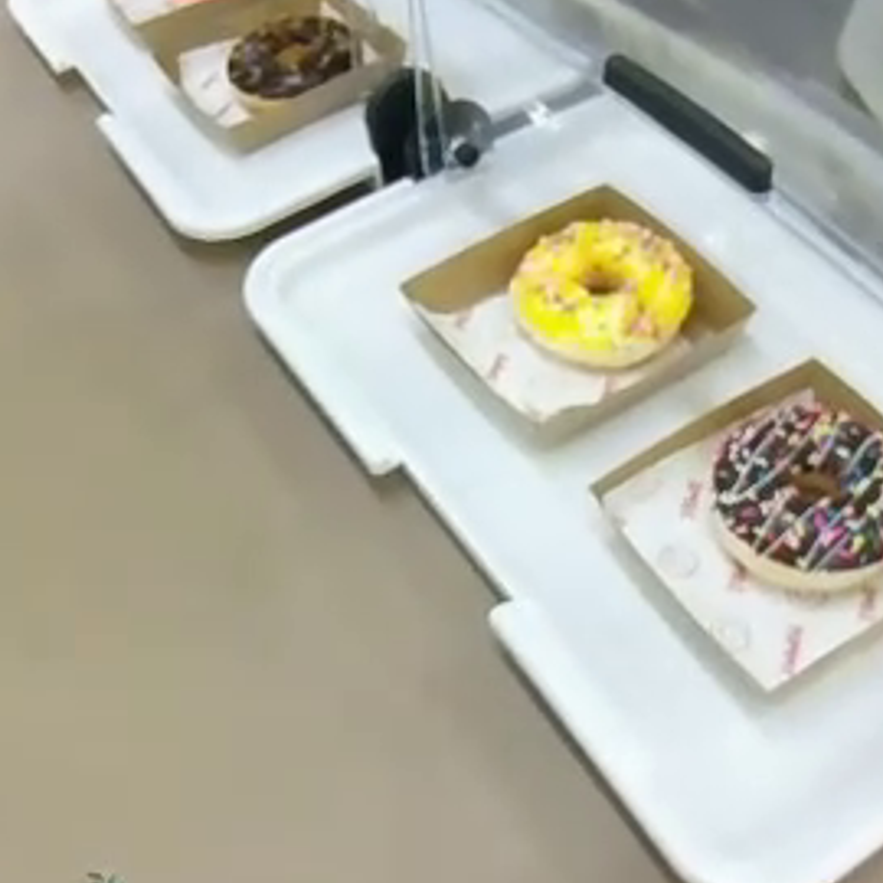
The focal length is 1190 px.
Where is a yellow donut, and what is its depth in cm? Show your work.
Position in the image: (603, 289)
Opposite edges: (511, 294), (691, 294)
Size in pixels = 691 - 511 = 180 px
True size ≈ 9.4 cm
Depth = focal length × true size / size in pixels = 1190 × 9.4 / 180 = 62.1 cm
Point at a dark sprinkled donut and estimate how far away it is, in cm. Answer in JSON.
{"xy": [292, 53], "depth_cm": 76.2}
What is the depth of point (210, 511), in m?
0.601
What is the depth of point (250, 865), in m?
0.499
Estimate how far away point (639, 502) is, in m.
0.545
